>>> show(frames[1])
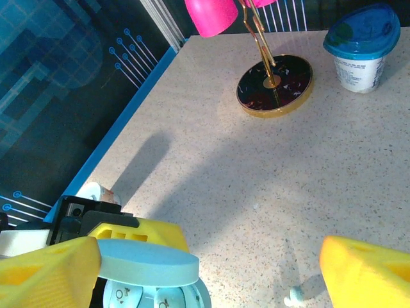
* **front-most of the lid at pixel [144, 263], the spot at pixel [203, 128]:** The lid at pixel [144, 263]
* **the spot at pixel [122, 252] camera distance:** 10 centimeters
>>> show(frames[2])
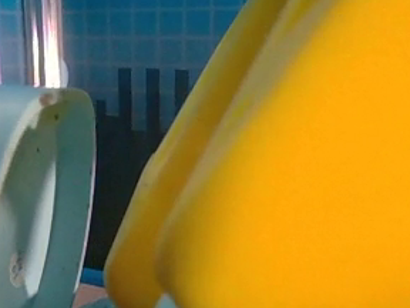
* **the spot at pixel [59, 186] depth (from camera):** 9 centimeters
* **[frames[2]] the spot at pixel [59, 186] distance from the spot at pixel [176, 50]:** 67 centimeters
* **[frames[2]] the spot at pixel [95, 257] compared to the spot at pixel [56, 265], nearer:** The spot at pixel [56, 265]
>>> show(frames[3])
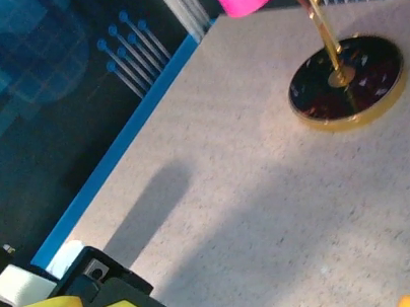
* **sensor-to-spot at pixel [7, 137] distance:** 69 centimeters
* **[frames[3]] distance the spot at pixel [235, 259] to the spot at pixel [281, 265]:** 6 centimeters
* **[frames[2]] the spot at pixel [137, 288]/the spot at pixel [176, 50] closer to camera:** The spot at pixel [137, 288]
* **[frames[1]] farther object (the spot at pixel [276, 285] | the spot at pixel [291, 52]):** The spot at pixel [291, 52]
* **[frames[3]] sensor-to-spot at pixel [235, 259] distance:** 47 centimeters
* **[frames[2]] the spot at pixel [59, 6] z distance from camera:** 79 centimeters
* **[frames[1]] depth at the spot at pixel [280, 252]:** 36 centimeters
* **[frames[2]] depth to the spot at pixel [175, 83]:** 75 centimeters
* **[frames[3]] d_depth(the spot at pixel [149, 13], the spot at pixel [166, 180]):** 20 centimeters
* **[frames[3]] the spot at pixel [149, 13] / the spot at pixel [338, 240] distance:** 62 centimeters
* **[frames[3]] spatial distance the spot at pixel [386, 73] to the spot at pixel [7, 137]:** 60 centimeters
